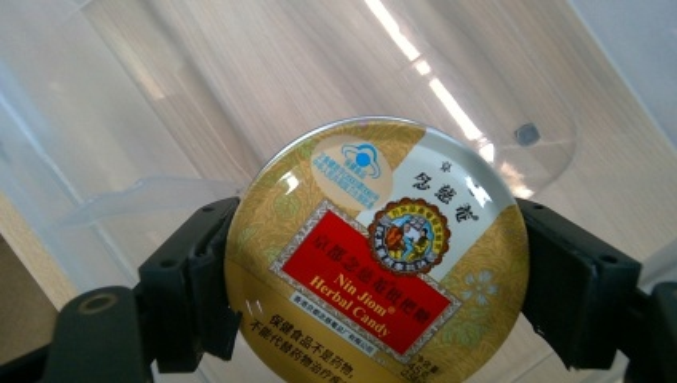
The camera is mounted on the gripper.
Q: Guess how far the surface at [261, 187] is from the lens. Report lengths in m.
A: roughly 0.071 metres
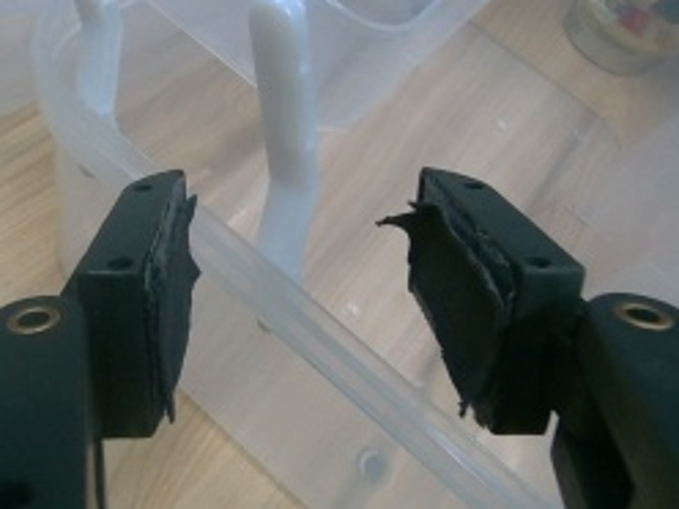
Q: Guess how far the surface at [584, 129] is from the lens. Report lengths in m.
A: roughly 0.378 metres
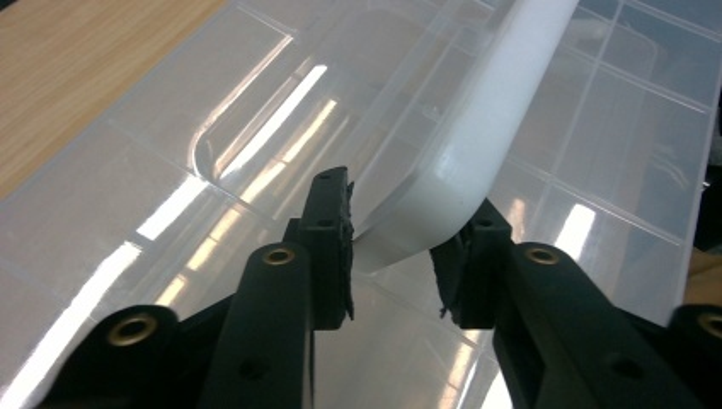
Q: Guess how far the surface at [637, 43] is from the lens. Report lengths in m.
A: roughly 0.415 metres
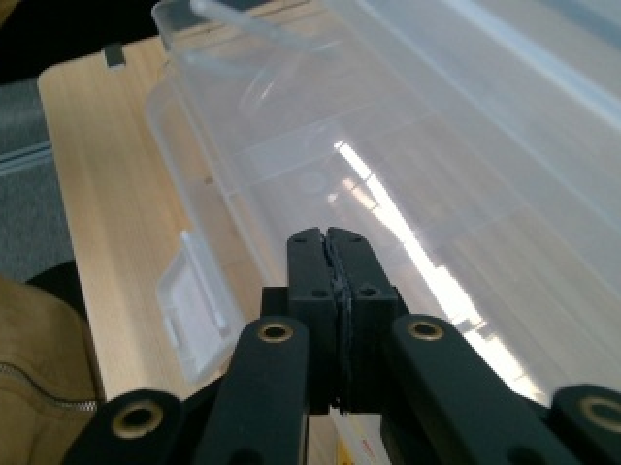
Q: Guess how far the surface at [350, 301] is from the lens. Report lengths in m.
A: roughly 0.080 metres
